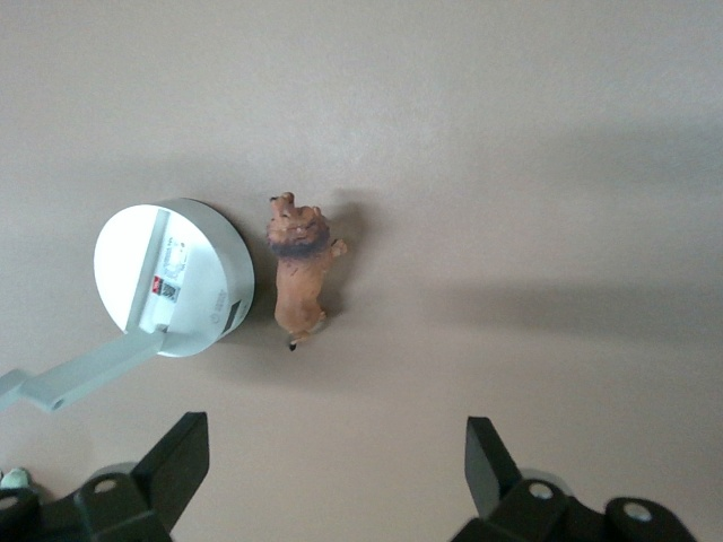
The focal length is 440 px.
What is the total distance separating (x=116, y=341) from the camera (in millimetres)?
309

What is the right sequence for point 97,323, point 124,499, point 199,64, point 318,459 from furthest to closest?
1. point 97,323
2. point 318,459
3. point 199,64
4. point 124,499

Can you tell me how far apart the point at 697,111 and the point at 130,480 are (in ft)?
0.989

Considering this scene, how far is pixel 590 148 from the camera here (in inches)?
9.91

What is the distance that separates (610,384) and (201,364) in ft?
1.037

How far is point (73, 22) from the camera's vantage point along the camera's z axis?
1.047 feet

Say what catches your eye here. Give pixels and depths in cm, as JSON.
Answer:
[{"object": "lion statue", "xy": [299, 272], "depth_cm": 26.0}, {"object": "white round disc", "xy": [168, 277], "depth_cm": 32.8}]

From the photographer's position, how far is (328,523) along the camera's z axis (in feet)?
1.270

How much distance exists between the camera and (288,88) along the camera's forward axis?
0.290 meters

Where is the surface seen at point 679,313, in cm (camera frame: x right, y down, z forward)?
(19.0, 2.3, 26.3)

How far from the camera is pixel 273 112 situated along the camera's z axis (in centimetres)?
29.7

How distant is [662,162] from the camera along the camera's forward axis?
24.4 cm

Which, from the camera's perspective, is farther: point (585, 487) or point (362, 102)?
point (585, 487)

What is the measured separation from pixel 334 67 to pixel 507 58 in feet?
0.346

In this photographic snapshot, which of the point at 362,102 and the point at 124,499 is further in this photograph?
the point at 362,102

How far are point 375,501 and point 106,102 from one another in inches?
15.11

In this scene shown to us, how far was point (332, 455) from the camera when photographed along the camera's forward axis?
36.5 cm

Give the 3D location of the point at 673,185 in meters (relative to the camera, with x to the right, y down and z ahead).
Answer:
(0.175, -0.051, 0.245)
